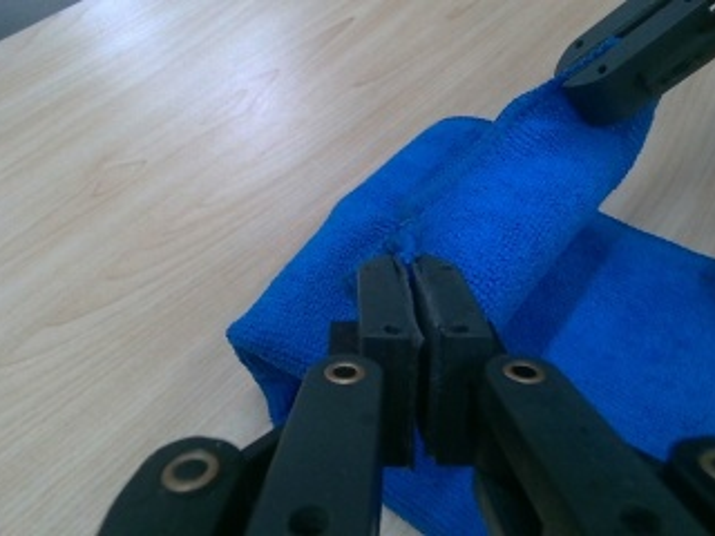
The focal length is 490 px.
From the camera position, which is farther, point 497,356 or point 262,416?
point 262,416

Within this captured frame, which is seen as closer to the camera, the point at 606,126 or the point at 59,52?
the point at 606,126

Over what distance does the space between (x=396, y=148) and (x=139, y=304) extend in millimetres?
144

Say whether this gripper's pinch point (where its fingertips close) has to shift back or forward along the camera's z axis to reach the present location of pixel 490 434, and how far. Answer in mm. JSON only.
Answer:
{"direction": "back", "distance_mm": 49}

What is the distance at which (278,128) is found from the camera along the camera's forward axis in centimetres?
26.5

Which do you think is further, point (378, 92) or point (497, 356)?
point (378, 92)

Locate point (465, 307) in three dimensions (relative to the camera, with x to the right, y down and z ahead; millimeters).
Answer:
(17, 6, 76)

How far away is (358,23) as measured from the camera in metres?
0.321

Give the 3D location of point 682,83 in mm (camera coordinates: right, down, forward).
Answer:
(181, -103, 269)

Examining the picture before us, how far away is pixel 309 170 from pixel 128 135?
109 millimetres

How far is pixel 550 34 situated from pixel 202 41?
0.737 ft

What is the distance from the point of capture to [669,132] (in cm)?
24.8

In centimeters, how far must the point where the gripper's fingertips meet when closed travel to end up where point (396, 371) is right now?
4.4

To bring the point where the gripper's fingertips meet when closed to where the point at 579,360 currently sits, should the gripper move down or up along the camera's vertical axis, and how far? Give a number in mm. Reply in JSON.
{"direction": "down", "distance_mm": 27}

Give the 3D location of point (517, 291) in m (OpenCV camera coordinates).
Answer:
(0.043, 0.006, 0.132)

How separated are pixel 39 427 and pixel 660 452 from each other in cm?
21.9

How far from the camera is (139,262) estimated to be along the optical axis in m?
0.219

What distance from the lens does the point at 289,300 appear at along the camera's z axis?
0.144 meters

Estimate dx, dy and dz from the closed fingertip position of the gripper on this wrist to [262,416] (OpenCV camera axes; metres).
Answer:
(-0.043, 0.047, 0.062)

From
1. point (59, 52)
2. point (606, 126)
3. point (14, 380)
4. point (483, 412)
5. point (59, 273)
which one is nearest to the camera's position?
point (483, 412)

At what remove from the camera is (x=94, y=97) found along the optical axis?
0.956 feet

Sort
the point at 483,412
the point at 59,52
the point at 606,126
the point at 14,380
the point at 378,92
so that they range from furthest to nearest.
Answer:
the point at 59,52 > the point at 378,92 > the point at 14,380 > the point at 606,126 > the point at 483,412

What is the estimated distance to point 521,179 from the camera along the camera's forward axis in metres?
0.151

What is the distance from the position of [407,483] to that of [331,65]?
0.240 m

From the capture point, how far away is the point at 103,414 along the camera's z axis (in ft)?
0.589

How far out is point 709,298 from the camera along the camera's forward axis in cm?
19.0

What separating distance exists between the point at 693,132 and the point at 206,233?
249 mm
